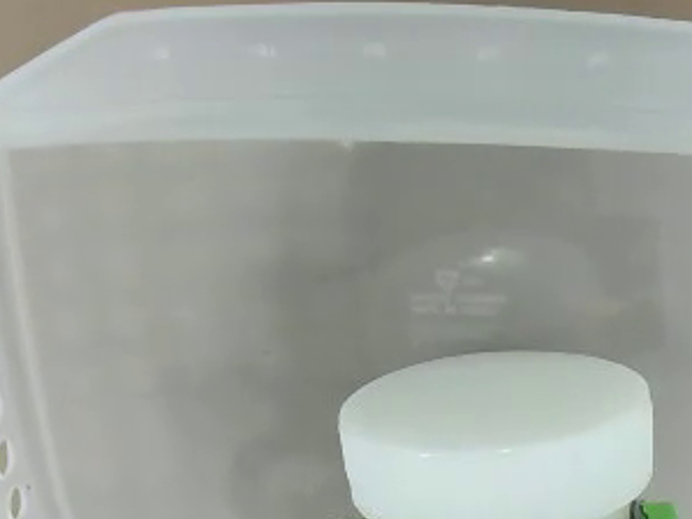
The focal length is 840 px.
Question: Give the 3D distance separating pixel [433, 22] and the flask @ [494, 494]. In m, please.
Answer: 0.075 metres

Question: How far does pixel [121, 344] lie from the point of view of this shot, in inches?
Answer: 6.7 inches

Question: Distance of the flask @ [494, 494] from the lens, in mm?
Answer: 120 millimetres

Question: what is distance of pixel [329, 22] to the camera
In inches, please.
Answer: 2.9 inches

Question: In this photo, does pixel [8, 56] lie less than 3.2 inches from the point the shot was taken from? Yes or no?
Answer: no

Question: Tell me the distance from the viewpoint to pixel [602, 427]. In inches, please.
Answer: 4.8 inches

